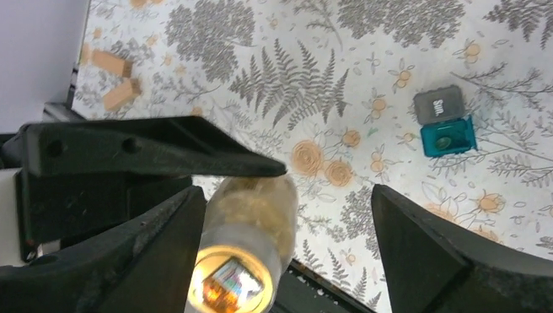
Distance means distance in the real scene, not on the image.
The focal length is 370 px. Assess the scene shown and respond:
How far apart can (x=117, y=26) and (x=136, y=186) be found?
0.44 metres

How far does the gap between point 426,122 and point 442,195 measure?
0.07 metres

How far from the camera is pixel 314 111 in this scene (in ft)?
1.29

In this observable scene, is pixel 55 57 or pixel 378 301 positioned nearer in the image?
pixel 378 301

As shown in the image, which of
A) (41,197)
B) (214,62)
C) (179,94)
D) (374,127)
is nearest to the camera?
(41,197)

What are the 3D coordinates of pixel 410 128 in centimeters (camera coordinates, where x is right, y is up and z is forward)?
(12.7, 2.6, 34.1)

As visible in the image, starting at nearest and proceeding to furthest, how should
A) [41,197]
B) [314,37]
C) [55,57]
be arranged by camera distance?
[41,197]
[314,37]
[55,57]

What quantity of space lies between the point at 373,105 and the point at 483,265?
304mm

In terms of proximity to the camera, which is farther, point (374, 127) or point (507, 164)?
point (374, 127)

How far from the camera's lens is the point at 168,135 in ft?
0.72

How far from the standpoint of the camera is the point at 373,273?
37.1 centimetres

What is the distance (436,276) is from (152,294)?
72mm

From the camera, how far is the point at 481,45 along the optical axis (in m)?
0.30

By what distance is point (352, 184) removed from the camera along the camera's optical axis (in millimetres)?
377

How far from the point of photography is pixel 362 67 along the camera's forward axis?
0.36 m

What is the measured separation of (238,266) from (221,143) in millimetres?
94

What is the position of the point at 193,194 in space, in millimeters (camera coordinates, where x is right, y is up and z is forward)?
(-31, -14, 137)

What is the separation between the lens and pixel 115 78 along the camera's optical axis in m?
0.58

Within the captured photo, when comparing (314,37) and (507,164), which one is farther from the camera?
(314,37)

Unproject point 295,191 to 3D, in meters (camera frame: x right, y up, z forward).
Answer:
(0.011, -0.020, 0.215)

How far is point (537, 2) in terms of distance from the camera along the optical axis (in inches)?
11.01

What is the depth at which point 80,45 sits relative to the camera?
0.66m

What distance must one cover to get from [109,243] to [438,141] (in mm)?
296
